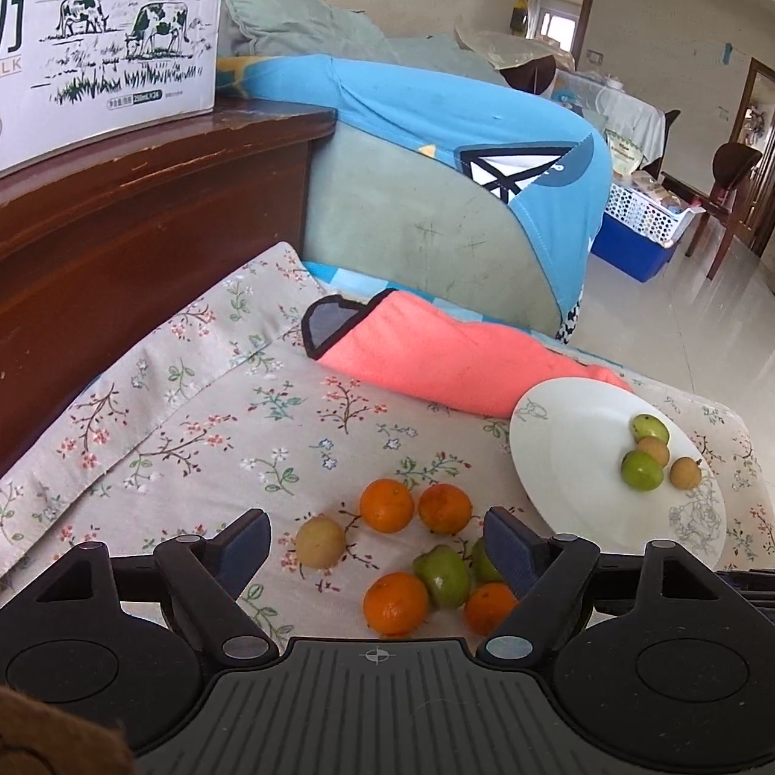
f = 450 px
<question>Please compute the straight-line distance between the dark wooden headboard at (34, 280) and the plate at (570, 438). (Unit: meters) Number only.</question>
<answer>0.39</answer>
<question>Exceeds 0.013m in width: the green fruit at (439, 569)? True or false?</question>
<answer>True.</answer>
